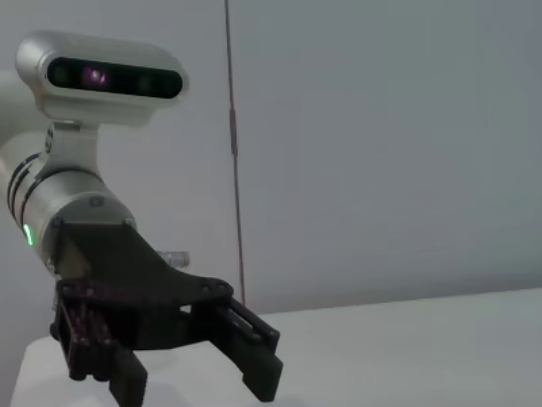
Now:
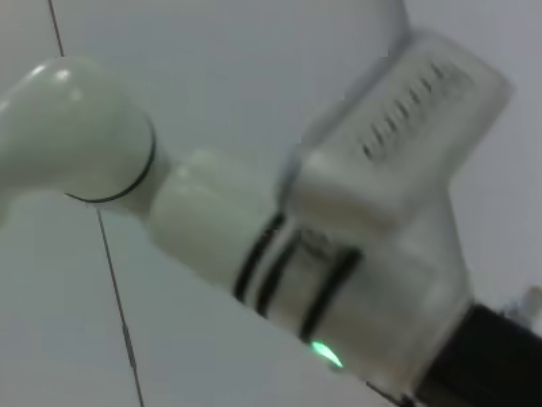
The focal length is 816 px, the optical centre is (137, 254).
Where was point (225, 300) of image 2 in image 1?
[343, 95]
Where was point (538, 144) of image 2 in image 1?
out of view
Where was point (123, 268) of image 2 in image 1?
[239, 44]
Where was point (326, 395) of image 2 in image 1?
[431, 210]
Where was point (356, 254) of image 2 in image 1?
moved
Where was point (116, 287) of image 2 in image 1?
[229, 64]
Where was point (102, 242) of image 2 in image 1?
[220, 12]
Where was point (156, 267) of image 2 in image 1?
[275, 47]
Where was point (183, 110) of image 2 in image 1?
out of view
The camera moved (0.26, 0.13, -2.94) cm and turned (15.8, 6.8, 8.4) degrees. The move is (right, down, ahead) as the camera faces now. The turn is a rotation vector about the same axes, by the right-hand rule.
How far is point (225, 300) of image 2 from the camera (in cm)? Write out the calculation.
In image 1: (343, 95)
Lens distortion: small
Without the rotation = (343, 95) rotated by (-15.8, -6.8, -8.4) degrees = (231, 302)
Shift in x = 231 − 225 = 6 px, too small to triangulate
Estimated depth ≈ 83.7 cm
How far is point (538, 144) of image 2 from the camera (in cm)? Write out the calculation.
In image 1: out of view, so can't triangulate
Estimated depth ≈ 71.7 cm
